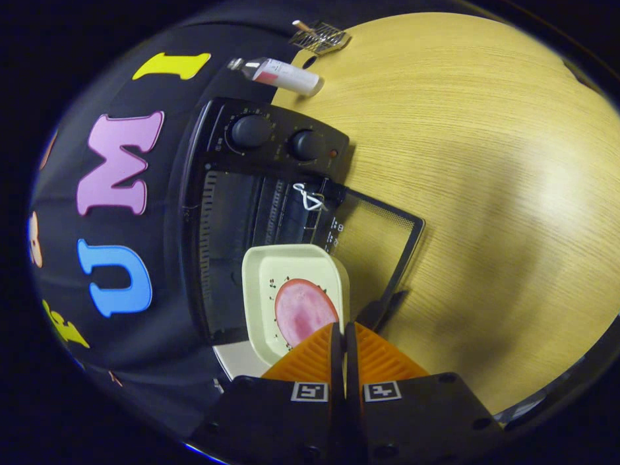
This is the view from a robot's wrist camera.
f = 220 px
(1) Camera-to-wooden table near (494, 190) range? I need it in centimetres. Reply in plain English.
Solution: The range from the camera to the wooden table near (494, 190) is 12.9 centimetres.
